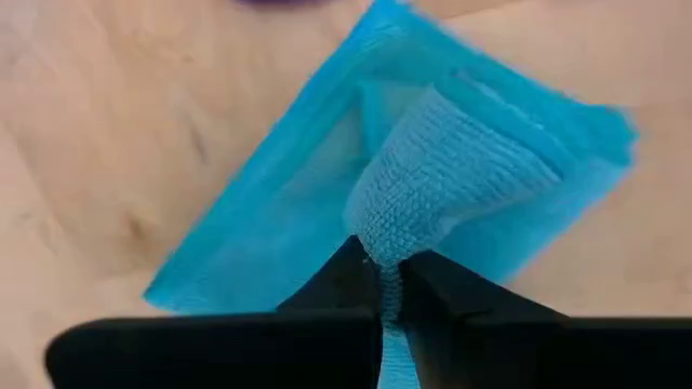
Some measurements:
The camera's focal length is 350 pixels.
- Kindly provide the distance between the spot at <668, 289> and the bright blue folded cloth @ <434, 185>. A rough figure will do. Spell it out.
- nine centimetres
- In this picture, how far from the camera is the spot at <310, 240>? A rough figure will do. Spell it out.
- thirteen centimetres
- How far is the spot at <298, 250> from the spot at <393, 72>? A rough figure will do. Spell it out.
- seven centimetres
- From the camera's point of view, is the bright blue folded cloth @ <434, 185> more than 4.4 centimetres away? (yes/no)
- yes
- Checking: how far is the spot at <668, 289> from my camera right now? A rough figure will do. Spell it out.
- twelve centimetres
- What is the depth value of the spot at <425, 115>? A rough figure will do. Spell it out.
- ten centimetres
